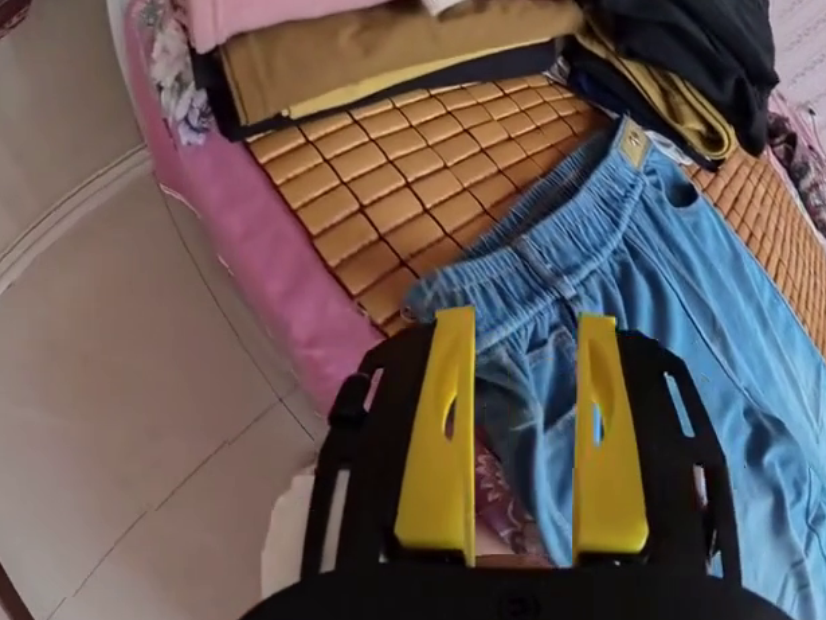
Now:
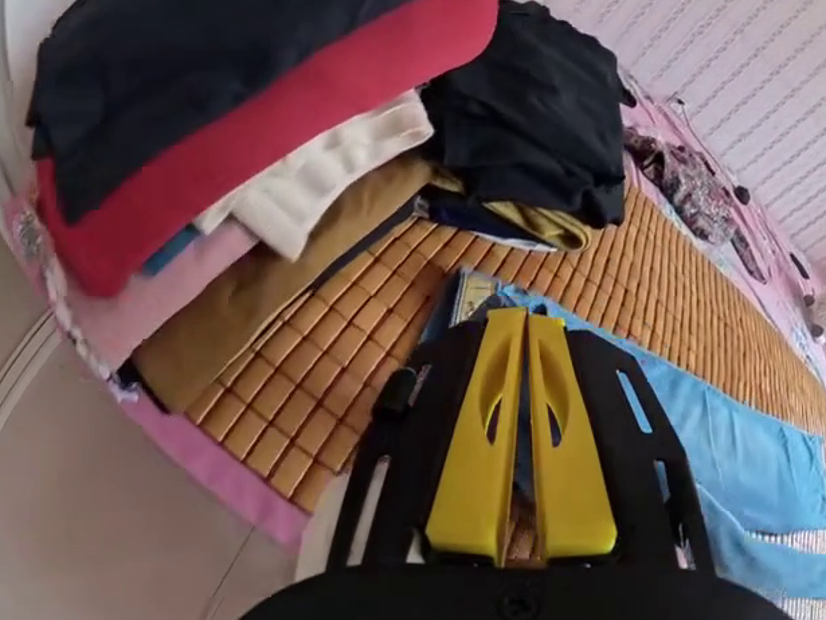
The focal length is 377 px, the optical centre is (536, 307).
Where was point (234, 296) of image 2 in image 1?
[357, 34]
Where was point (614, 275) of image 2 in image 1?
[741, 214]
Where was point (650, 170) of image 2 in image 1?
[780, 149]
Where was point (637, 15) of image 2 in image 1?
[780, 13]
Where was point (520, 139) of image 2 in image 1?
[679, 9]
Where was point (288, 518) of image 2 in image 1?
[312, 298]
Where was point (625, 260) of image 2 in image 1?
[752, 207]
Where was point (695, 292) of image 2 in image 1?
[813, 275]
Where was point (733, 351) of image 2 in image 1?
out of view
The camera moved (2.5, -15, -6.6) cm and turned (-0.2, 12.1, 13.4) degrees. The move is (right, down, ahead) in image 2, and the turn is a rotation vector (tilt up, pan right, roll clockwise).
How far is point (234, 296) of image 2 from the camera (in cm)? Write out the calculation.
In image 1: (357, 34)
Lens distortion: too large to triangulate
Depth ~ 24.4 cm
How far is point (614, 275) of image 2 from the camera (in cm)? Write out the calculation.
In image 1: (741, 214)
Lens distortion: too large to triangulate
Depth ~ 66.8 cm
